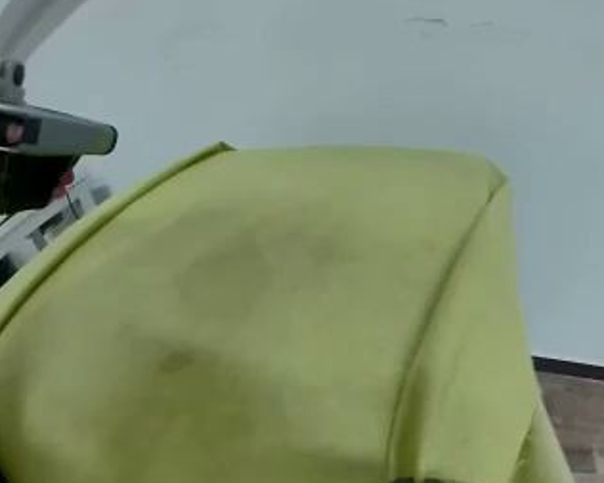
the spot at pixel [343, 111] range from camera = 68.8 cm.
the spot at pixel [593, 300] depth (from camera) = 52.2 cm.
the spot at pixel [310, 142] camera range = 75.9 cm.
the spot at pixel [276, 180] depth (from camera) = 41.4 cm.
